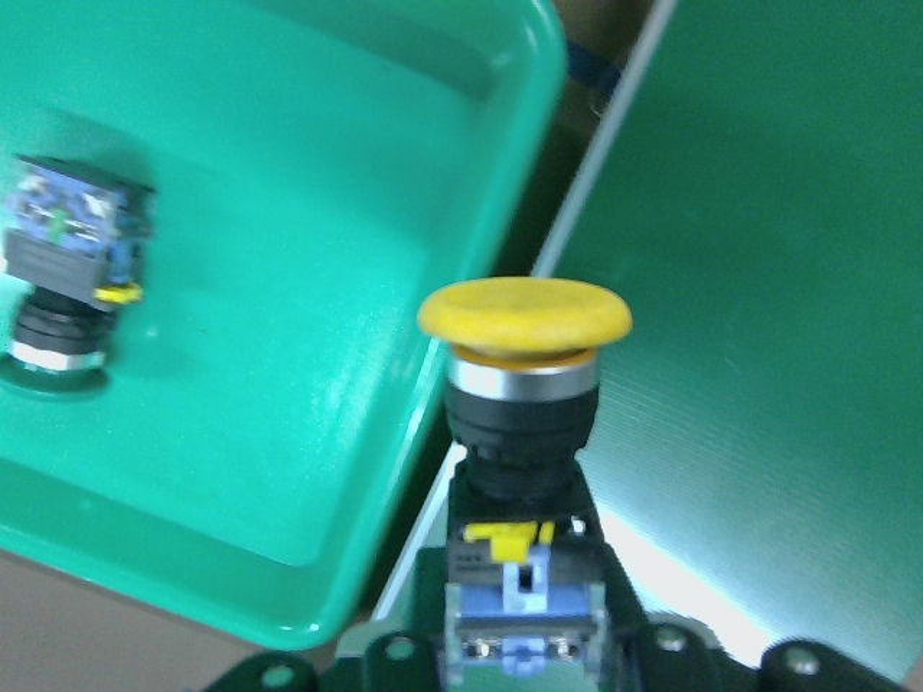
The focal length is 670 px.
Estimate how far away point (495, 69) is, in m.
0.217
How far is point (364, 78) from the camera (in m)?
0.224
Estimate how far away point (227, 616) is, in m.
0.257
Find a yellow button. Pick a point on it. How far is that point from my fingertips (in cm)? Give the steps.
Where the fingertips would meet: at (513, 587), depth ≈ 16.0 cm
Yellow button: at (514, 317), depth ≈ 12.0 cm
Forward = object depth - fingertip depth = 12.0 - 16.0 = -4.0 cm
Right of the fingertips ≈ -0.3 cm
Down from the fingertips ≈ -6.3 cm
Straight-line distance = sqrt(forward^2 + right^2 + down^2) = sqrt((-4.0)^2 + (-0.3)^2 + (-6.3)^2) = 7.5 cm
